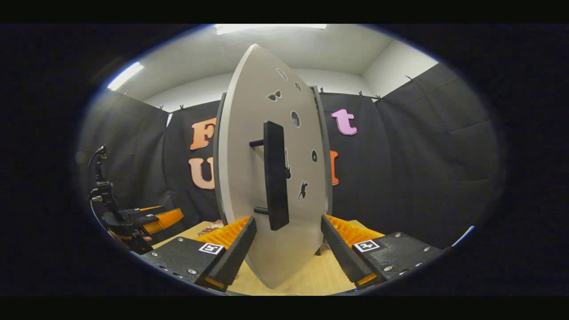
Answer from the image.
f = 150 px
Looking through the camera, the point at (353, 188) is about 34 in away.
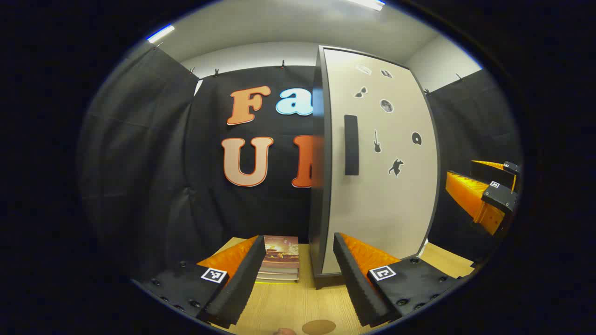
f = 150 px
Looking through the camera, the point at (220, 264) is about 3 in away.
